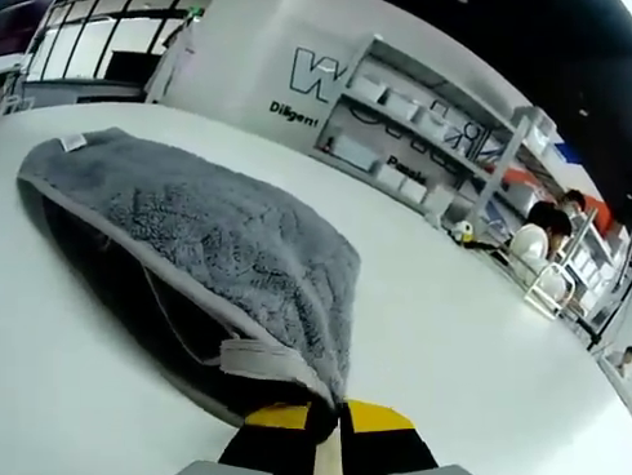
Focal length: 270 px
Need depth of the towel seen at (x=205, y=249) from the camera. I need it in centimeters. Depth: 11.5 centimeters.
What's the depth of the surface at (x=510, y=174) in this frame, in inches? Roughly 99.9 inches.
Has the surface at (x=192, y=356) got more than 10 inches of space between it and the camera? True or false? False.
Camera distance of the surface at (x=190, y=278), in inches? I'd say 4.0 inches.
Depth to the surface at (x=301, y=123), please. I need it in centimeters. 257.1 centimeters or so.
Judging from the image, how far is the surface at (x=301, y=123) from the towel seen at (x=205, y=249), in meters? Around 2.716 meters, point to point.
